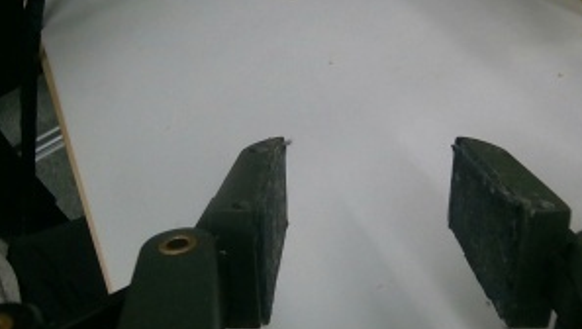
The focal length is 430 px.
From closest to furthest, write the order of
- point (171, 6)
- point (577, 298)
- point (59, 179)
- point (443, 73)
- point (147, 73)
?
1. point (577, 298)
2. point (443, 73)
3. point (147, 73)
4. point (171, 6)
5. point (59, 179)

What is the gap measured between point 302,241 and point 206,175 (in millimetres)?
62

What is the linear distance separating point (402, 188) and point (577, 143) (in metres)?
0.076

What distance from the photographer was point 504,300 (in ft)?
0.243

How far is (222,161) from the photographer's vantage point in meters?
0.215

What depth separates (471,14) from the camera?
0.220 m

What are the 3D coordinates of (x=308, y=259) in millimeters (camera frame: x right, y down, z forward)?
(8, 39, 176)

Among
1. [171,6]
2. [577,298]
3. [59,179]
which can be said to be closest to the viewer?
[577,298]

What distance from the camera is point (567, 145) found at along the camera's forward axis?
0.168 meters

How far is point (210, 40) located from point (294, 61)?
2.42 inches

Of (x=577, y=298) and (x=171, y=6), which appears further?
(x=171, y=6)

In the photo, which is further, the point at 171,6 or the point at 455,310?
the point at 171,6

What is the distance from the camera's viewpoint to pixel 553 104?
7.08 inches

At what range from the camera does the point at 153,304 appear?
59 mm

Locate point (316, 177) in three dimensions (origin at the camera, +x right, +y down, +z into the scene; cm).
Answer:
(1.2, 0.6, 19.5)

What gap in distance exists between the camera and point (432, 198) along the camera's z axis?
17.4 centimetres

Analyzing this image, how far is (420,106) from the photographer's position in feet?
0.652

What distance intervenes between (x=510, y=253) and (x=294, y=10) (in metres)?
0.220

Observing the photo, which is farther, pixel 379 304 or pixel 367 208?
pixel 367 208

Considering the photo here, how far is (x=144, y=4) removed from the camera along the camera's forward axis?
302 millimetres

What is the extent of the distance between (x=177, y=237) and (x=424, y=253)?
0.385 ft

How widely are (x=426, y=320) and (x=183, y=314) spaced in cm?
11.9

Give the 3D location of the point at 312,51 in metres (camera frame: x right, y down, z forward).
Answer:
(0.012, -0.063, 0.236)
